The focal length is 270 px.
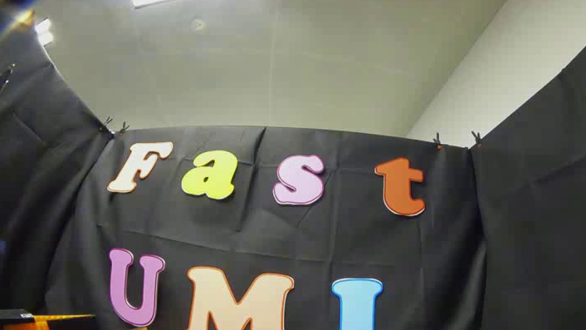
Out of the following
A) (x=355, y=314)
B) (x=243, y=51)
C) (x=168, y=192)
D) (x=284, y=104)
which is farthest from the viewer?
(x=284, y=104)

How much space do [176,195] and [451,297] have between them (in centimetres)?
109.7

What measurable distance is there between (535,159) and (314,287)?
2.947 feet

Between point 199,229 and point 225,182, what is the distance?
0.23 m

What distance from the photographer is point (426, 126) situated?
2.32 m

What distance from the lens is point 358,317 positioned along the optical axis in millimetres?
641

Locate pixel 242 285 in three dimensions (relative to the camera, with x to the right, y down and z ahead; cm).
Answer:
(-16.6, 40.7, 72.6)

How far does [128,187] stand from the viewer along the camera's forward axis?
101.6 centimetres

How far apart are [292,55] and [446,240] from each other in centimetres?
211.6

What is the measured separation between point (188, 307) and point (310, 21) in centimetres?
226.6

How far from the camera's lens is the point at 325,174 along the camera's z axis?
101.3 cm

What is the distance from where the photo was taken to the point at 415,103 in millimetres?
2494

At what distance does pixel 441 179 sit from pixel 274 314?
2.808ft

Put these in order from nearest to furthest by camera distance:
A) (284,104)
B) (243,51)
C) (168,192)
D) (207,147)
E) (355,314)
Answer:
(355,314)
(168,192)
(207,147)
(243,51)
(284,104)

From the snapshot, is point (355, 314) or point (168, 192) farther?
point (168, 192)

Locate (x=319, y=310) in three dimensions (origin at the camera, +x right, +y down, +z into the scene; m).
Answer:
(0.070, 0.482, 0.671)

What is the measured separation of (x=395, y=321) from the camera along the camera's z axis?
2.039 feet

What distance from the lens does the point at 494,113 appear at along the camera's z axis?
1284 mm

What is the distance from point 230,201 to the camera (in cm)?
95.3

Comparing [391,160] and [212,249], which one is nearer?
[212,249]

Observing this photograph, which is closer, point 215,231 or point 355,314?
point 355,314

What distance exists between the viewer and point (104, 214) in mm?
922

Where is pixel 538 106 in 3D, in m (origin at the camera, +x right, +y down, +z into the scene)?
(0.857, -0.320, 0.644)
